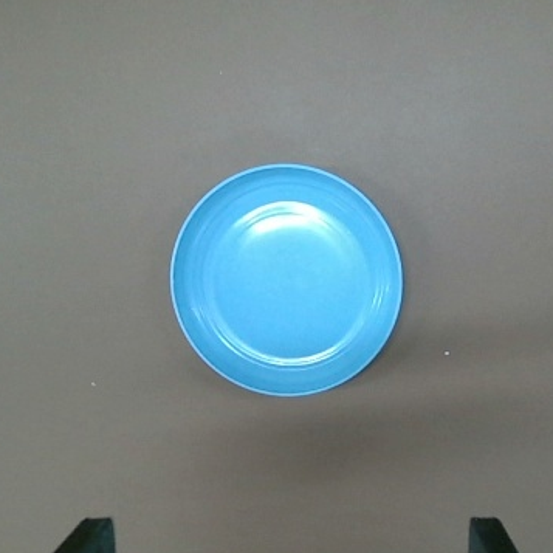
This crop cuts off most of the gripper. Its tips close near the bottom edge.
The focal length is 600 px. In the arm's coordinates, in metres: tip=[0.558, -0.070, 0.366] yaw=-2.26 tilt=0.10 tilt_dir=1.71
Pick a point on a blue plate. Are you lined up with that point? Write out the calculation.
Blue plate: at (287, 281)
Going straight down, the gripper lands at: (348, 306)
Offset right in the image ~ -0.054 m
Offset up in the image ~ 0.023 m
Image right, in the arm's axes = (cos(yaw), sin(yaw)) = (cos(-2.26), sin(-2.26)) = (-0.636, -0.772)
Image up, in the arm's axes = (-sin(yaw), cos(yaw)) = (0.772, -0.636)
Move = offset right * image right + offset up * image up = -0.054 * (-0.636, -0.772) + 0.023 * (0.772, -0.636) = (0.052, 0.027) m
New position = tip + move = (0.558, -0.070) + (0.052, 0.027) = (0.610, -0.043) m
Distance to move = sqrt(0.052**2 + 0.027**2) = 0.059 m
Lined up (within 0.02 m)? 0.059 >= 0.02, so no
